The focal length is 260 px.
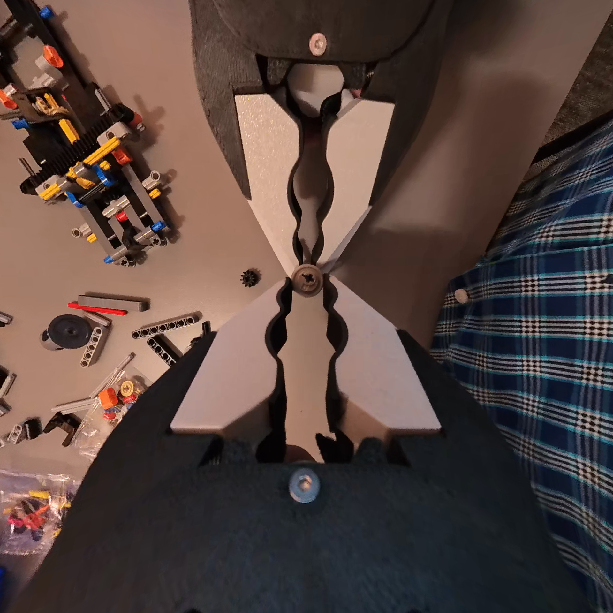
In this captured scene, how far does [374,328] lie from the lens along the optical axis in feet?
0.313

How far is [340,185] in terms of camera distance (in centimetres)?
12.1

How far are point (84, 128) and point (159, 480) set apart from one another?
24.8 cm

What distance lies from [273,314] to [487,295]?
0.123 m

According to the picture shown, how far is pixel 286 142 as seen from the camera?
0.110 metres

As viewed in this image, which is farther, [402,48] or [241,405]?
[402,48]

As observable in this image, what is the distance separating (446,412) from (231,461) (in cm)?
5.4

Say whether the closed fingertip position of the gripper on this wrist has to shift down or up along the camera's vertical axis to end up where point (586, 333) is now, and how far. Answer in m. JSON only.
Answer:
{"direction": "down", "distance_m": 0.027}

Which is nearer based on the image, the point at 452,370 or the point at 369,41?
the point at 369,41

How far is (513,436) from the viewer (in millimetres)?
133

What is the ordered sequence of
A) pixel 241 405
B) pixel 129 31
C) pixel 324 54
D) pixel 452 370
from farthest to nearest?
pixel 129 31 → pixel 452 370 → pixel 324 54 → pixel 241 405

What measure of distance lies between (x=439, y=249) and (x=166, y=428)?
206 millimetres

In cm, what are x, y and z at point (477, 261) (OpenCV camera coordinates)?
(13.1, -3.4, 19.8)

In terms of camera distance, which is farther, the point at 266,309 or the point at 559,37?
the point at 559,37

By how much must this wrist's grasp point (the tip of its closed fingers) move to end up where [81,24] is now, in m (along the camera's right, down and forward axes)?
(-0.162, -0.187, 0.033)

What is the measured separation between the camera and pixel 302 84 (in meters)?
0.108

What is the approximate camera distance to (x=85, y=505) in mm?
50

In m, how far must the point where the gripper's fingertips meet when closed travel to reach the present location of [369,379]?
0.087

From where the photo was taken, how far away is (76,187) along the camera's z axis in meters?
0.176

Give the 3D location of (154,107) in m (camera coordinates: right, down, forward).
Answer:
(-0.113, -0.148, 0.191)

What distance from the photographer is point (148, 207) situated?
19.1 cm

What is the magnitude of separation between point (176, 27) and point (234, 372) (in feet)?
0.827

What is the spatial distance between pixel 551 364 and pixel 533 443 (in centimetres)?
3.9

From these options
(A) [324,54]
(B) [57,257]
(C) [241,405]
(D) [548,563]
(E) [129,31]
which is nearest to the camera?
(D) [548,563]

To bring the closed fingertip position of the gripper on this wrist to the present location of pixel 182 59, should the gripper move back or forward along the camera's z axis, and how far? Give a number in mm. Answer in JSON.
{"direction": "forward", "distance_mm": 34}

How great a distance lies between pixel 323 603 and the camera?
3.7 centimetres

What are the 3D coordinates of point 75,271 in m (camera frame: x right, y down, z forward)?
(-0.192, -0.029, 0.213)
